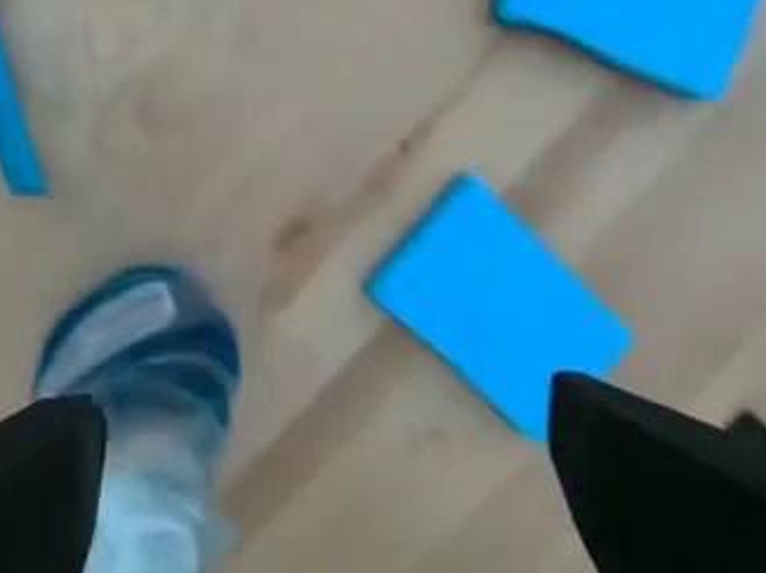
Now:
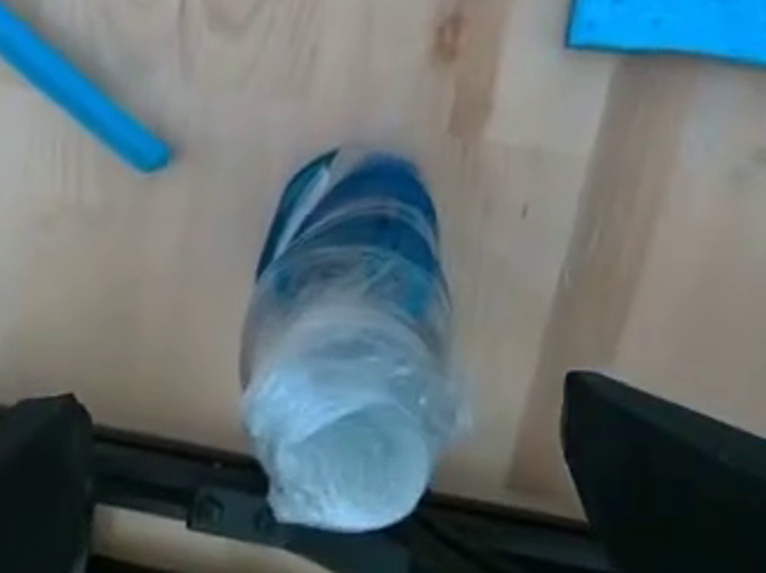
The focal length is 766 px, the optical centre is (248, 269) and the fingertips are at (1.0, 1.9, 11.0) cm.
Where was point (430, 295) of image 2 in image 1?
[218, 446]
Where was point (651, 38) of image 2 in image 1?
[413, 321]
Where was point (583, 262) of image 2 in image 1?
[291, 441]
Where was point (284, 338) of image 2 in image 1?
[127, 446]
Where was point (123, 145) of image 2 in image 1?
[9, 158]
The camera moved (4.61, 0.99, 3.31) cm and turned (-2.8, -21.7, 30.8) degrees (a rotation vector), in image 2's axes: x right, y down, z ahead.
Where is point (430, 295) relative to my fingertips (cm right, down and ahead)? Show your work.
In image 1: (218, 446)
Lens distortion: small
Without the rotation = (218, 446) rotated by (2.8, 21.7, -30.8) degrees = (598, 330)
Disparity in x = 598 − 430 = 168 px
Pixels from centre = 598 − 248 = 350 px
Depth = (focal length × move right − pixels from centre × move ahead) ÷ disparity = (766 × 4.61 − 350 × 3.31) ÷ 168 = (3531.26 − 1158.5) ÷ 168 = 2372.76 ÷ 168 = 14.1 cm
Right of the camera = (x − centre x) × depth ÷ focal length = (430 − 248) × 14.1 ÷ 766 = 3.4 cm
Down from the camera = (y − centre y) × depth ÷ focal length = (295 − 269) × 14.1 ÷ 766 = 0.5 cm
From the fingertips = (right, down, depth) − fingertips = (3.4, 0.5, 14.1) − (1.0, 1.9, 11.0) = (2.4, -1.4, 3.1) cm
Between the fingers? no
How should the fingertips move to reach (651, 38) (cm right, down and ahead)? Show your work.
In image 1: (413, 321)
Lens distortion: small
Without the rotation = (413, 321) rotated by (2.8, 21.7, -30.8) degrees = (740, 96)
Disparity in x = 740 − 651 = 89 px
Pixels from centre = 740 − 248 = 492 px
Depth = (focal length × move right − pixels from centre × move ahead) ÷ disparity = (766 × 4.61 − 492 × 3.31) ÷ 89 = (3531.26 − 1628.52) ÷ 89 = 1902.74 ÷ 89 = 21.4 cm
Right of the camera = (x − centre x) × depth ÷ focal length = (651 − 248) × 21.4 ÷ 766 = 11.3 cm
Down from the camera = (y − centre y) × depth ÷ focal length = (38 − 269) × 21.4 ÷ 766 = -6.5 cm
From the fingertips = (right, down, depth) − fingertips = (11.3, -6.5, 21.4) − (1.0, 1.9, 11.0) = (10.3, -8.4, 10.4) cm
Between the fingers? no
